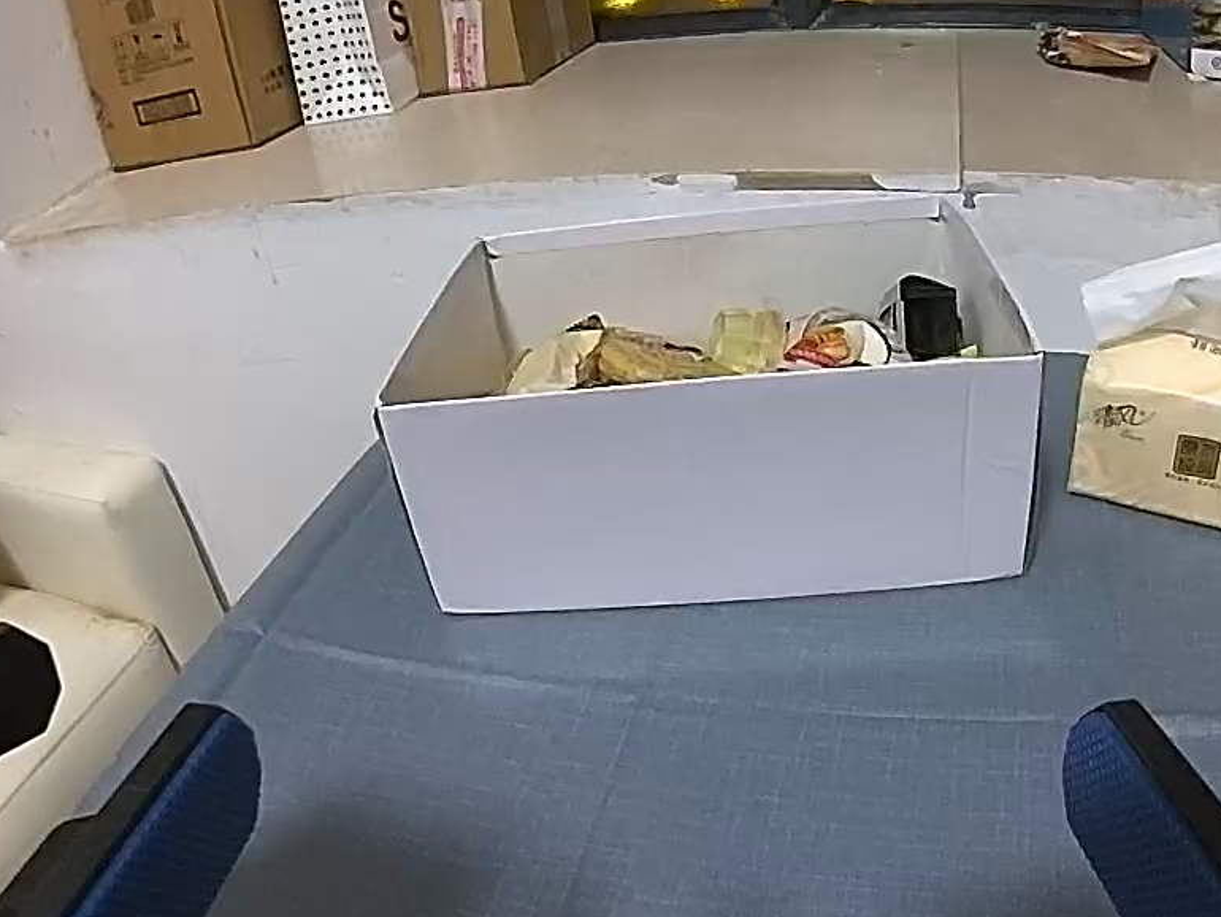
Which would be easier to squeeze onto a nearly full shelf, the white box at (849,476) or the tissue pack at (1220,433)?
The tissue pack.
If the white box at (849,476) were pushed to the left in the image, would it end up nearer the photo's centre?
Yes.
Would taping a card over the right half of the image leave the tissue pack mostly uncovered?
No.
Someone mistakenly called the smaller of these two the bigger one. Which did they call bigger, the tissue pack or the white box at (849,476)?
The tissue pack.
